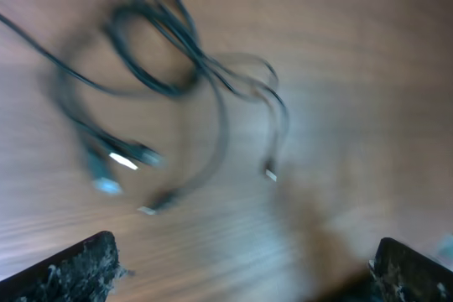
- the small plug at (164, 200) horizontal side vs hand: Left.
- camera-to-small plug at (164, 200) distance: 277 millimeters.
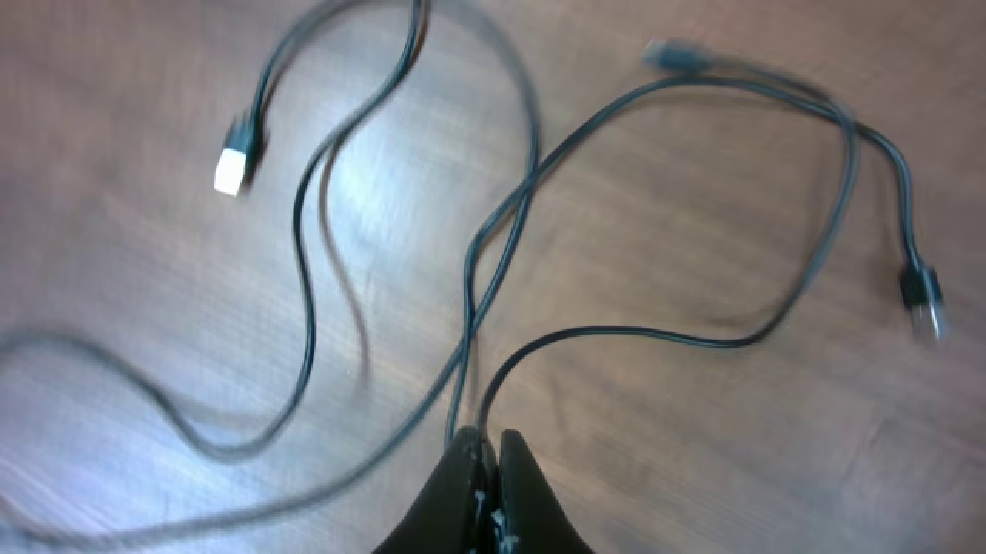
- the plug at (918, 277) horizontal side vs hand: Right.
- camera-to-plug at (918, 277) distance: 219 millimeters.
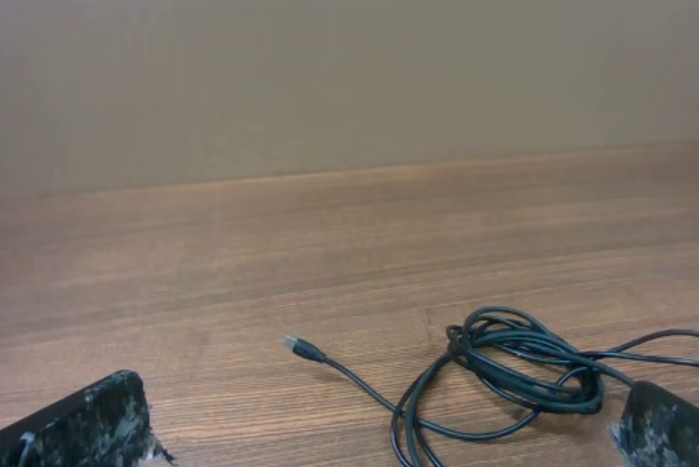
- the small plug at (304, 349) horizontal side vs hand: Left.
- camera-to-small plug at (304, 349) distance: 336 millimeters.
